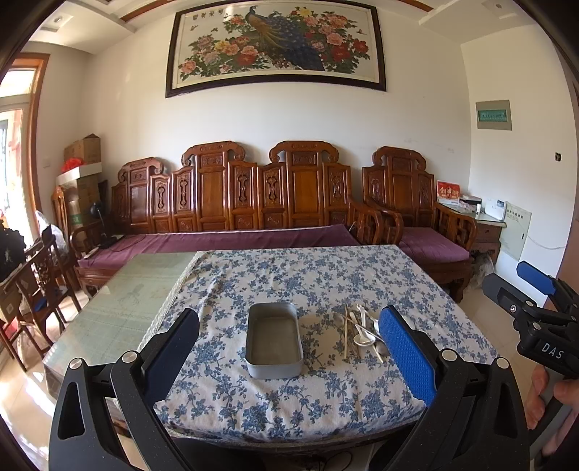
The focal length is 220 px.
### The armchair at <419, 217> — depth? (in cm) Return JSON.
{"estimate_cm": 165.2}

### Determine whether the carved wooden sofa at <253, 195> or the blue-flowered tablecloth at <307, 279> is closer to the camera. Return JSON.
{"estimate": "blue-flowered tablecloth"}

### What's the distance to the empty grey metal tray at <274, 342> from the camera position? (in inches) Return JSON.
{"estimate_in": 20.5}

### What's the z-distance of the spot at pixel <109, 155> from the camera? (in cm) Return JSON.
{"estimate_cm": 147.2}

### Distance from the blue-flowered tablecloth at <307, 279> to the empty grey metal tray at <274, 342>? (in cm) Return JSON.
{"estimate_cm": 32.1}

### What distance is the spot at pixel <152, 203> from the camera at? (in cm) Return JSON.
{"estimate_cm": 159.9}

